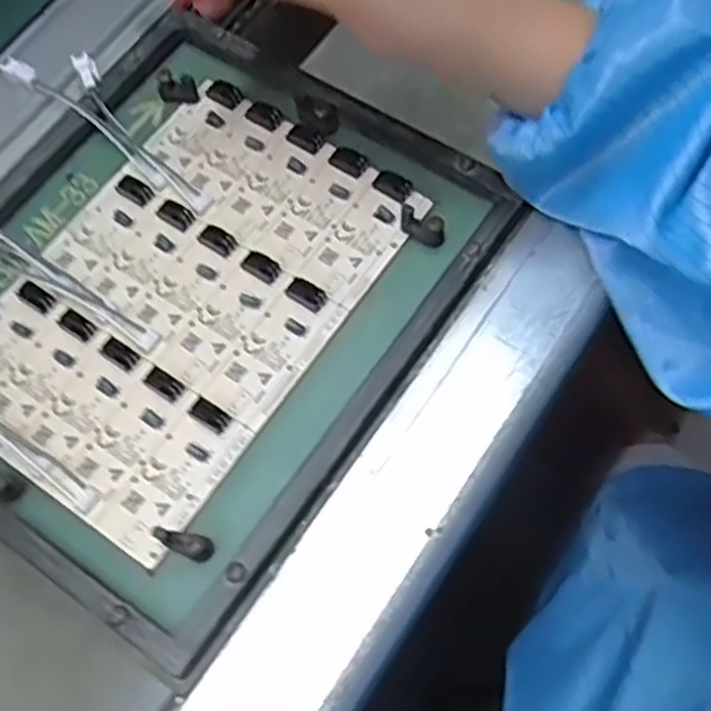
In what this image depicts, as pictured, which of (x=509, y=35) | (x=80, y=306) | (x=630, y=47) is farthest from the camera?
(x=80, y=306)

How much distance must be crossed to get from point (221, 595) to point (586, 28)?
0.241 meters

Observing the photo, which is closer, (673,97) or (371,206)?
(673,97)

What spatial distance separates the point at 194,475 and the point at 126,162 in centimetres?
15.1

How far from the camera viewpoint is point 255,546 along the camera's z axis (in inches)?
10.64

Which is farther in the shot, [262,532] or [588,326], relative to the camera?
[588,326]

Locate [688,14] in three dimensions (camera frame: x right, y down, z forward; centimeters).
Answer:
(10.4, -10.7, 24.2)

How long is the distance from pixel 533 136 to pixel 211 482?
0.179m

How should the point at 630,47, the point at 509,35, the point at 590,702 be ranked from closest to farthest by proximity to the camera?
1. the point at 630,47
2. the point at 509,35
3. the point at 590,702

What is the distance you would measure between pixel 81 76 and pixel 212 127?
63 mm

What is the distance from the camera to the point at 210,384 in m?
0.308

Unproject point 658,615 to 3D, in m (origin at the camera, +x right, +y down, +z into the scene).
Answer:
(0.191, 0.164, 0.465)

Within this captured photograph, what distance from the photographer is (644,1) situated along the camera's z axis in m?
0.257

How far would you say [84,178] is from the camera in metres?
0.352

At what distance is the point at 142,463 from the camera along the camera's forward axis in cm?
29.7

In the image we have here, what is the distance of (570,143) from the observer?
0.272 meters

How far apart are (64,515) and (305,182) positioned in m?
0.174

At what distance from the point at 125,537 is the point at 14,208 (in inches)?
6.35

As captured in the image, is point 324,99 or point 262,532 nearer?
point 262,532

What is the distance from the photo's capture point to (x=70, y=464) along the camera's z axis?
0.298 m

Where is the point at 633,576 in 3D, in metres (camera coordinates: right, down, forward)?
(0.187, 0.148, 0.497)

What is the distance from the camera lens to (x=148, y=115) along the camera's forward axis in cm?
36.5

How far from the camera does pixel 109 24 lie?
1.207 feet
